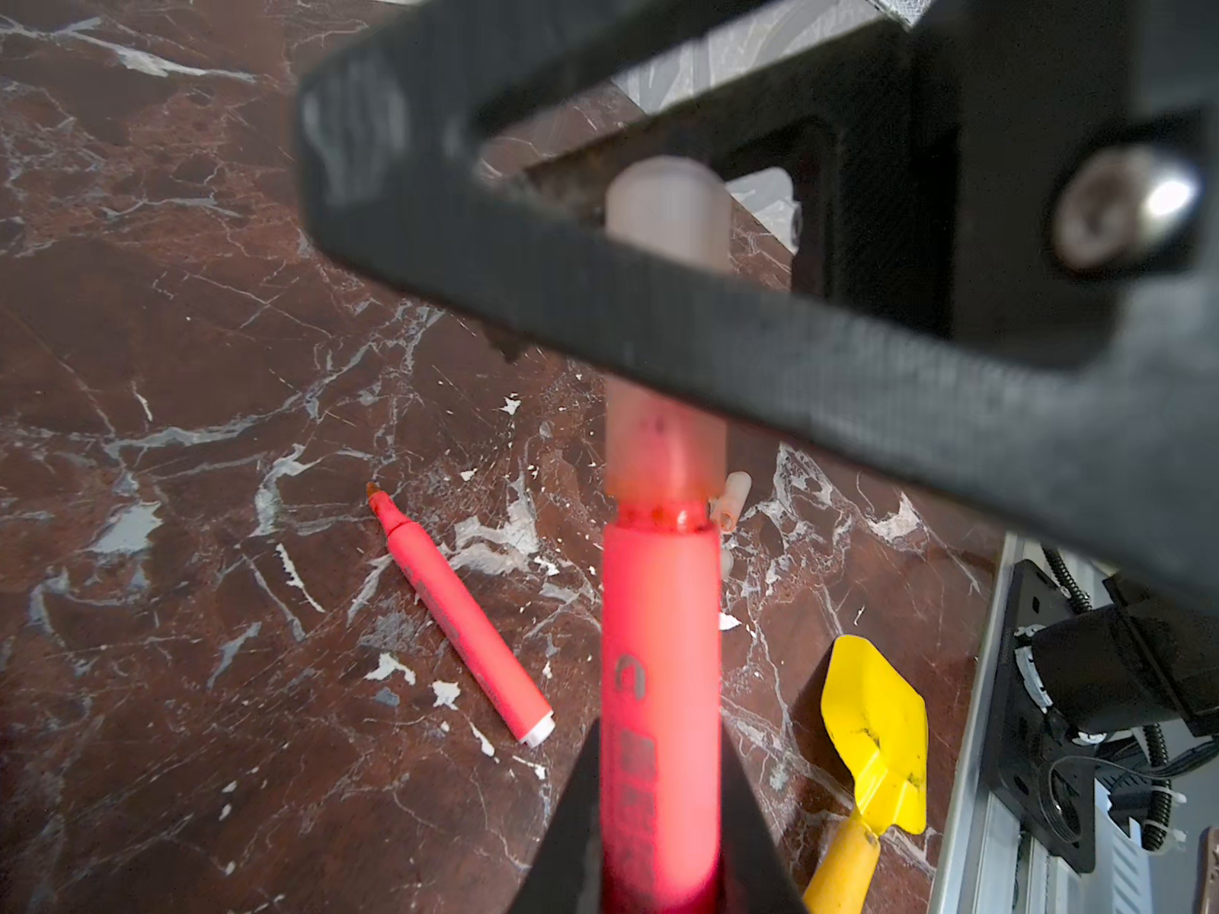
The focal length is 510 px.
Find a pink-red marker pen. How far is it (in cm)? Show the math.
Pixel: (508, 687)
Opposite edges: (368, 486), (545, 739)
Span in pixels = sqrt((545 - 368)^2 + (739 - 486)^2) = 309 px
Physical span: about 12.4 cm
Distance from the camera = focal length * physical span / span in pixels = 510 * 12.4 / 309 = 20.5 cm
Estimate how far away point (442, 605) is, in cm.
20.6
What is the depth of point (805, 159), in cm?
8.6
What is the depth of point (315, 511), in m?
0.214
